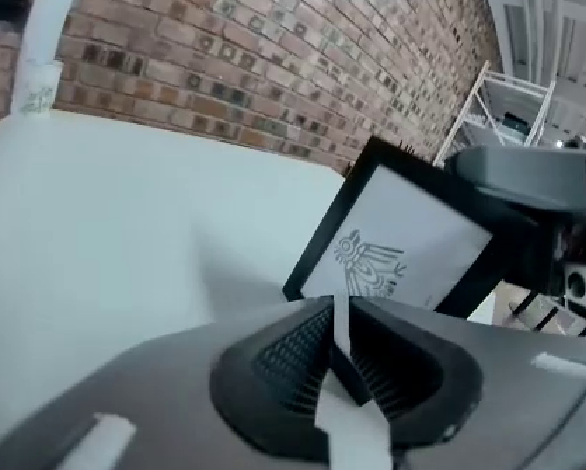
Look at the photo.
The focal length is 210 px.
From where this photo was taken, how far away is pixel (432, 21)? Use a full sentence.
Pixel (432, 21) appears at a camera distance of 60.8 centimeters.
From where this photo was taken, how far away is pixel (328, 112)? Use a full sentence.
Pixel (328, 112) appears at a camera distance of 80.5 centimeters.
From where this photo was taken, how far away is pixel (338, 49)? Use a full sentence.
Pixel (338, 49) appears at a camera distance of 62.0 centimeters.
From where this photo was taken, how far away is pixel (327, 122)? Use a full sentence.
Pixel (327, 122) appears at a camera distance of 83.7 centimeters.
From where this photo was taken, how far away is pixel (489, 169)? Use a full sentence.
Pixel (489, 169) appears at a camera distance of 7.5 centimeters.
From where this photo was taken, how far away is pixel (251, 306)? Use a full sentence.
Pixel (251, 306) appears at a camera distance of 18.4 centimeters.
